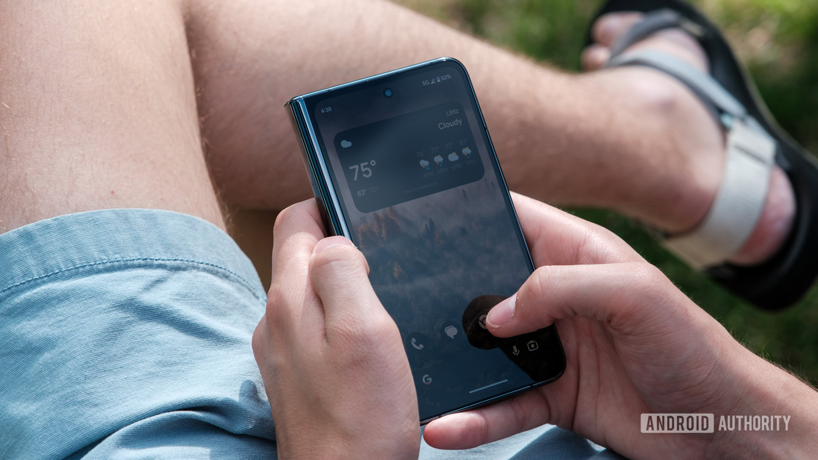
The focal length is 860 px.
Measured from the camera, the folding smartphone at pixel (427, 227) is 37.2 centimeters away.
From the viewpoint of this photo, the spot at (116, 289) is 34.2 centimeters away.
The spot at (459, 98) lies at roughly 38.1 centimeters from the camera.
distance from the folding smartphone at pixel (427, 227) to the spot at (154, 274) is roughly 11.6 centimeters
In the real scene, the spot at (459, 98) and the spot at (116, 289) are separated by 16.6 centimeters, point to point.
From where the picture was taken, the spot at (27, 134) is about 35.9 centimeters away.
